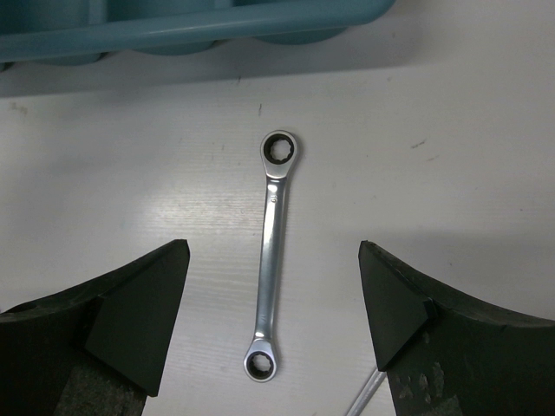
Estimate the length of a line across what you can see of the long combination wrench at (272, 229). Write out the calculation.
Real size ≈ 23.2 cm
Edges: (260, 381), (281, 131)
Apparent size = √((281 − 260)² + (381 − 131)²) = 251 px
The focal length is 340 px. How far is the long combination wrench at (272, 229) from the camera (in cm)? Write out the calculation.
Depth = focal length × real size ÷ apparent size = 340 × 23.2 ÷ 251 = 31.4 cm
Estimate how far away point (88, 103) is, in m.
0.362
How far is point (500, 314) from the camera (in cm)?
7.4
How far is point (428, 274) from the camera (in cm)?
29.4
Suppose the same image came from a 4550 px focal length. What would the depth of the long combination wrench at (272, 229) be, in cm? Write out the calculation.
Depth = focal length × real size ÷ apparent size = 4550 × 23.2 ÷ 251 = 420.6 cm
